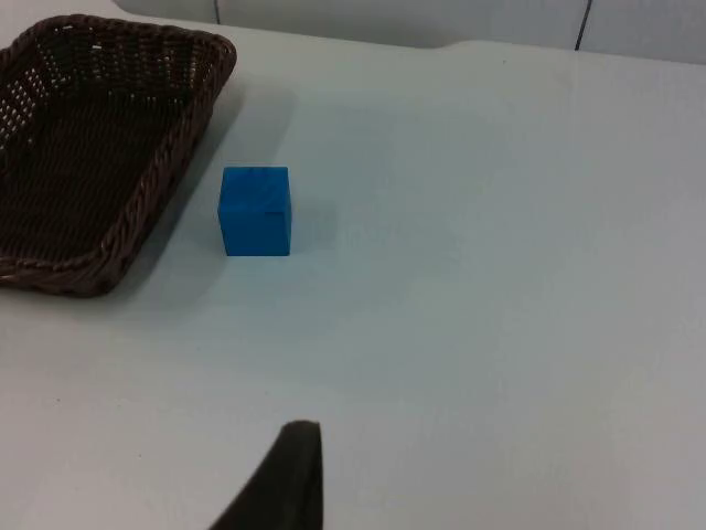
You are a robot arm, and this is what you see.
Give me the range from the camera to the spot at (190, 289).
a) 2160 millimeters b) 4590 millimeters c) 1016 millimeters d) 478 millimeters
d
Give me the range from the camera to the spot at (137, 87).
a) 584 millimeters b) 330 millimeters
a
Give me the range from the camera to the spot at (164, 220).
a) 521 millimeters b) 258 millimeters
a
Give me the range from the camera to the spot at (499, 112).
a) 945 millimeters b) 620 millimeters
b
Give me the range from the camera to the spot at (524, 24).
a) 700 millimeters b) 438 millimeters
a
